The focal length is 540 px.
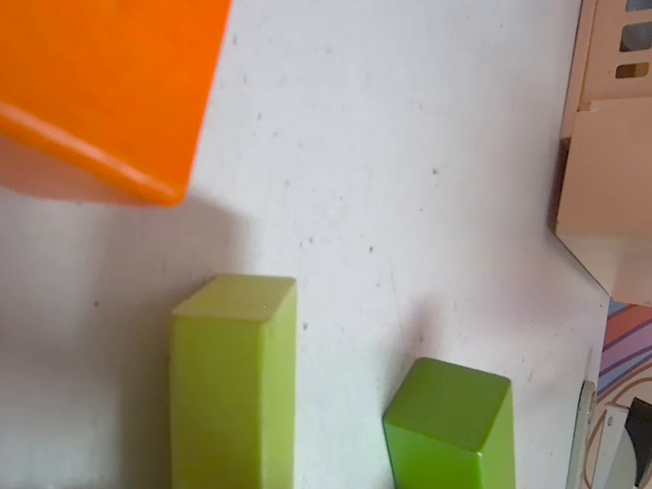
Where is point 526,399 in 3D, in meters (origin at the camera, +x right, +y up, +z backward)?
(0.114, -0.086, -0.334)

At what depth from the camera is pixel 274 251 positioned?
112 mm

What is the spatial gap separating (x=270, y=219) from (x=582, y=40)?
0.940ft

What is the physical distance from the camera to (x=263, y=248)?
0.110m

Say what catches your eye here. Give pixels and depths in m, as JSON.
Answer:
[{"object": "upright lime block", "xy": [231, 446], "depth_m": 0.079}]

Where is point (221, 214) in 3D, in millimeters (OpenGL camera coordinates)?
(-20, 5, -99)

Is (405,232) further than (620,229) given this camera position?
No

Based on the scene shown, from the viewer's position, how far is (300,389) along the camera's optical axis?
0.419ft

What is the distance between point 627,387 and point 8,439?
0.708 metres

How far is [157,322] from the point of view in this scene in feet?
0.289

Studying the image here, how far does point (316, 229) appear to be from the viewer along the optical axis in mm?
126

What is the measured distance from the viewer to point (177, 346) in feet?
0.254

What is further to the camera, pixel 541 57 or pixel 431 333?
pixel 541 57

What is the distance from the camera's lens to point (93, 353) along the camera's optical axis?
0.255 ft

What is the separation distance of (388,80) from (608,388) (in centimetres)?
62.7

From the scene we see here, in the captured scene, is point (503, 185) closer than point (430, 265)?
No

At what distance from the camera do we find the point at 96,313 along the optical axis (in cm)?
7.8
